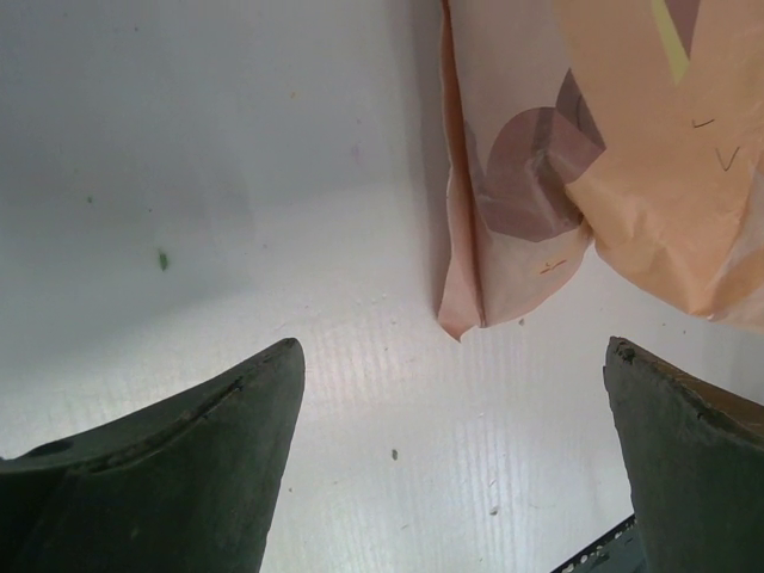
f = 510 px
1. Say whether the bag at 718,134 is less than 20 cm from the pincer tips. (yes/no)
Yes
